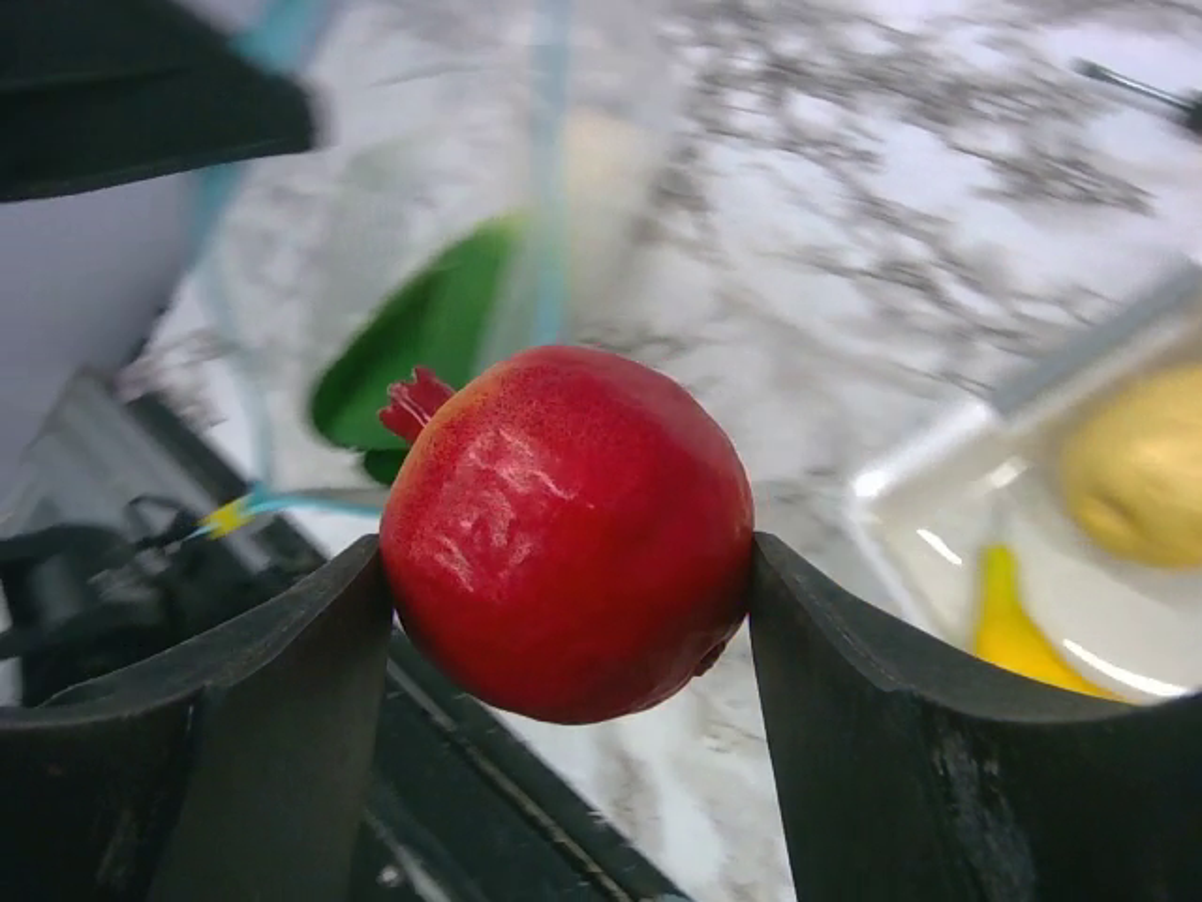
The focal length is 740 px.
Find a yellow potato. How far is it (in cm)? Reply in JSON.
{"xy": [1133, 459], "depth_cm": 25.0}
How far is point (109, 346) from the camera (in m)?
0.608
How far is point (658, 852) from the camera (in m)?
0.352
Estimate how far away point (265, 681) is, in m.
0.088
